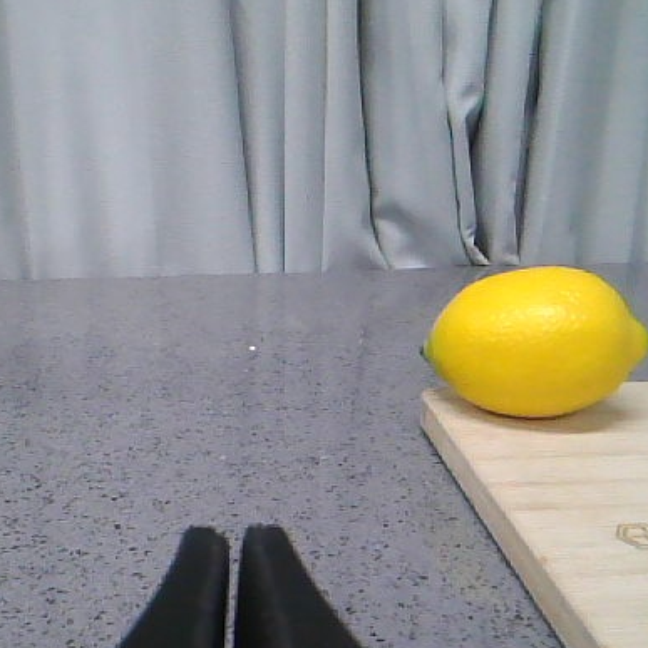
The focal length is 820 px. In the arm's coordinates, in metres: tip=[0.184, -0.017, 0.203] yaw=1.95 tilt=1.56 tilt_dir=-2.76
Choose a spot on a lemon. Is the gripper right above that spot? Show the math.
Lemon: at (533, 342)
Spot straight below the gripper: below the picture
Offset right in the picture ≈ 0.127 m
Offset up in the picture ≈ 0.224 m
Picture right, in the arm's axes = (cos(yaw), sin(yaw)) = (cos(1.95), sin(1.95)) = (-0.370, 0.929)
Picture up, in the arm's axes = (-sin(yaw), cos(yaw)) = (-0.929, -0.370)
Move = offset right × picture right + offset up × picture up = 0.127 × (-0.370, 0.929) + 0.224 × (-0.929, -0.370) = (-0.255, 0.035) m
Goal = tip + move = (0.184, -0.017) + (-0.255, 0.035) = (-0.071, 0.018) m
Distance to move = √((-0.255)² + 0.035²) = 0.257 m
Lined up (within 0.02 m)? 0.257 ≥ 0.02, so no
